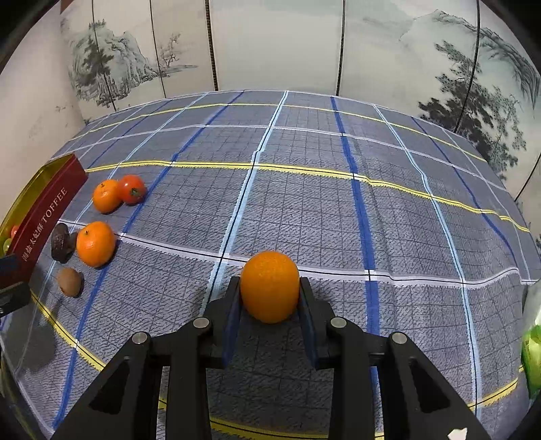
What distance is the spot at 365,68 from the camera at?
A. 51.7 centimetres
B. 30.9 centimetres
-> A
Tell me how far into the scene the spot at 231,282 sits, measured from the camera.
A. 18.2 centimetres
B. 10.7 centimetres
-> B
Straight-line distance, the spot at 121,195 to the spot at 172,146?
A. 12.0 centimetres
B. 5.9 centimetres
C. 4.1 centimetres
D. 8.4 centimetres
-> A
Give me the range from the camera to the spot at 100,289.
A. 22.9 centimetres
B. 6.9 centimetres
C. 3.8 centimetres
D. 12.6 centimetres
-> D
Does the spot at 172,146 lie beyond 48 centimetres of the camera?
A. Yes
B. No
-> B
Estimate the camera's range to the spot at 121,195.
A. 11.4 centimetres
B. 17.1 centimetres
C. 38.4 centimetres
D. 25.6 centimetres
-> B
